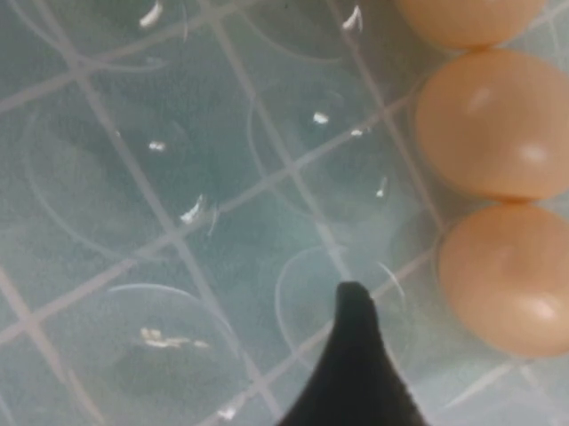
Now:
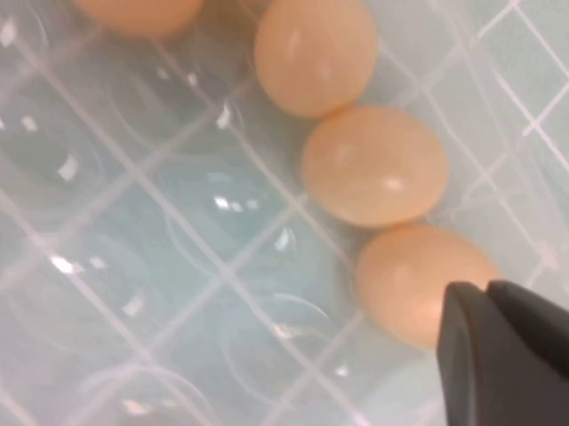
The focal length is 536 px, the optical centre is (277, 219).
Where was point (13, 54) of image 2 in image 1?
out of view
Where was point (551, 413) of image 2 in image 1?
on the gripper
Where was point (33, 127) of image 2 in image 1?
out of view
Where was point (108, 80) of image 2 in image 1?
out of view
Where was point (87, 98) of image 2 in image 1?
out of view
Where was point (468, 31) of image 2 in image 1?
out of view
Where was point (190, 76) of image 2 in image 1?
out of view
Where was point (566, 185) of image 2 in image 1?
out of view
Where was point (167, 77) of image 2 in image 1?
out of view
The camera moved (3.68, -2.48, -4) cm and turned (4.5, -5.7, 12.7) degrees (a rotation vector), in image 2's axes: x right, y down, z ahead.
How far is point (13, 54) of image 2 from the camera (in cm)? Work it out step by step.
In image 1: out of view, so can't triangulate
Depth by eye ≈ 19.3 cm
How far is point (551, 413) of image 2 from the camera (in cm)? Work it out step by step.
In image 1: it moves with the camera, so can't triangulate
Depth by eye ≈ 6.4 cm
